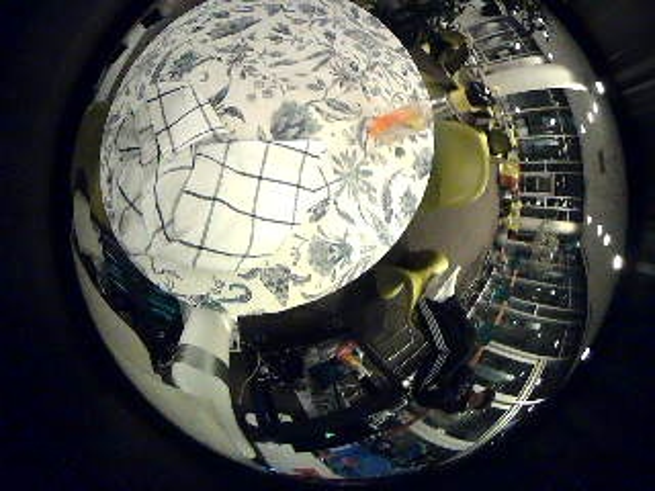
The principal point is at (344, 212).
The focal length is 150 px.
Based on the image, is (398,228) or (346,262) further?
(398,228)

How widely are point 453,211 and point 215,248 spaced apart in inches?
104.92

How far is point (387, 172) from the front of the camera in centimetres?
33.3

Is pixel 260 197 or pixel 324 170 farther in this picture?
pixel 324 170

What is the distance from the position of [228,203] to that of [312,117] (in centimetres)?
19.6

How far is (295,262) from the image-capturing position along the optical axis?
9.69 inches

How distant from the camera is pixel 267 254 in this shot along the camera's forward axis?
19.6 cm

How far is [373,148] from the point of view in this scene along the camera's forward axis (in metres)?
0.312

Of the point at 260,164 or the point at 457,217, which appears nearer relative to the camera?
the point at 260,164

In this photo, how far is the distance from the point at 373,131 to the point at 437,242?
2112mm

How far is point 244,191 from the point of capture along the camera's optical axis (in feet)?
0.578

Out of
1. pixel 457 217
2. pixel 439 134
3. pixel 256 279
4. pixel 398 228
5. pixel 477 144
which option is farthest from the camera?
pixel 457 217

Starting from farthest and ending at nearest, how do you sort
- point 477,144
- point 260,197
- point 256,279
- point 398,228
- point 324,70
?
1. point 477,144
2. point 398,228
3. point 324,70
4. point 256,279
5. point 260,197

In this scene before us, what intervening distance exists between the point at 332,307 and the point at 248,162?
1453 mm

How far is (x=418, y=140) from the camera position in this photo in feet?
1.257

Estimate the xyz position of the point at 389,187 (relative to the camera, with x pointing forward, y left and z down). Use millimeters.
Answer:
(338, -93, -41)

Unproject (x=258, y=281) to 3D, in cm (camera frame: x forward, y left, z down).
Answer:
(21.6, 14.9, 12.6)

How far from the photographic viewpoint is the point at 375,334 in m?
1.530

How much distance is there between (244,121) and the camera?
0.193 meters

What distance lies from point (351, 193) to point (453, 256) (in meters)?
2.782

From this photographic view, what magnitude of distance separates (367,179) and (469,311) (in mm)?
4050

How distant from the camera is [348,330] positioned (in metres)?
1.019

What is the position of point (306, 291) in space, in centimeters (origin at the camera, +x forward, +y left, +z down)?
(25.6, 7.9, 16.0)
